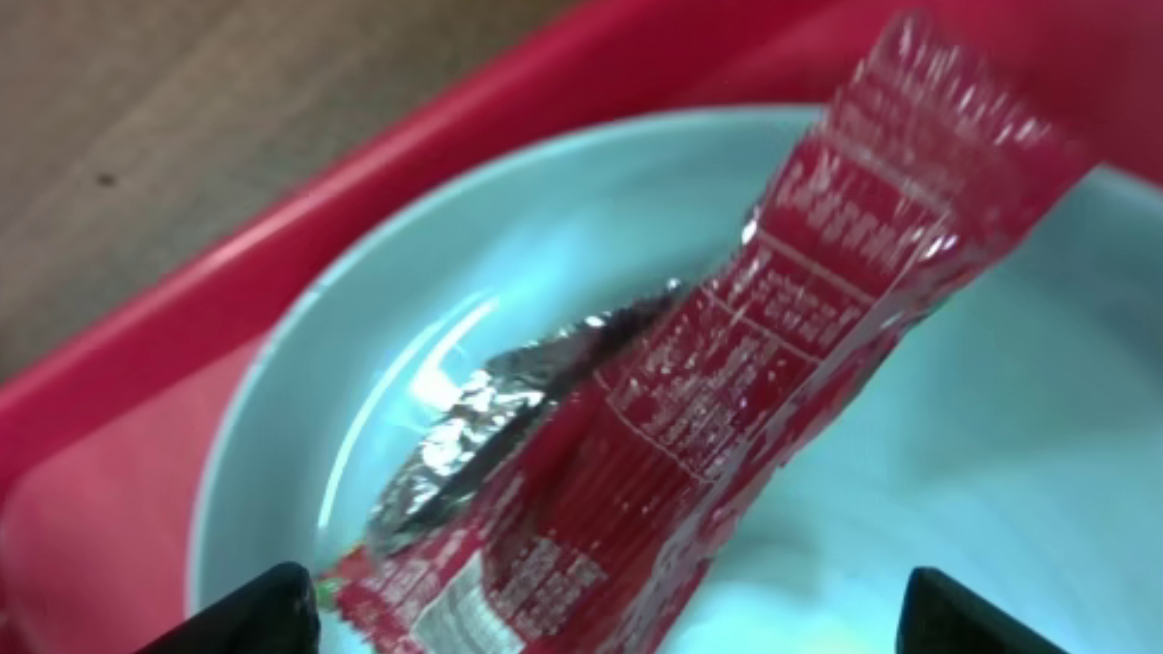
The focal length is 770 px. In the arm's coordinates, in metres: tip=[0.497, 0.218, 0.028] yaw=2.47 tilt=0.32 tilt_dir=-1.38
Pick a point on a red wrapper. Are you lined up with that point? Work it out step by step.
Red wrapper: pixel (514, 614)
Going straight down, the gripper lands at: (611, 587)
Offset right in the image ≈ -0.015 m
Offset up in the image ≈ -0.010 m
Image right, in the arm's axes = (cos(yaw), sin(yaw)) = (cos(2.47), sin(2.47)) = (-0.783, 0.622)
Image up, in the arm's axes = (-sin(yaw), cos(yaw)) = (-0.622, -0.783)
Move = offset right × image right + offset up × image up = -0.015 × (-0.783, 0.622) + (-0.010) × (-0.622, -0.783) = (0.018, -0.001) m
Target = tip + move = (0.497, 0.218) + (0.018, -0.001) = (0.515, 0.217) m
Distance to move = √(0.018² + (-0.001)²) = 0.018 m
Lined up (within 0.02 m)? 0.018 < 0.02, so yes
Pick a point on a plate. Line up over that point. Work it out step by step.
Plate: pixel (1097, 450)
Going straight down, the gripper lands at: (611, 587)
Offset right in the image ≈ 0.061 m
Offset up in the image ≈ 0.015 m
Image right, in the arm's axes = (cos(yaw), sin(yaw)) = (cos(2.47), sin(2.47)) = (-0.783, 0.622)
Image up, in the arm's axes = (-sin(yaw), cos(yaw)) = (-0.622, -0.783)
Move = offset right × image right + offset up × image up = 0.061 × (-0.783, 0.622) + 0.015 × (-0.622, -0.783) = (-0.057, 0.026) m
Target = tip + move = (0.497, 0.218) + (-0.057, 0.026) = (0.440, 0.244) m
Distance to move = √((-0.057)² + 0.026²) = 0.063 m
Lined up before the move (within 0.02 m)? 0.063 ≥ 0.02, so no
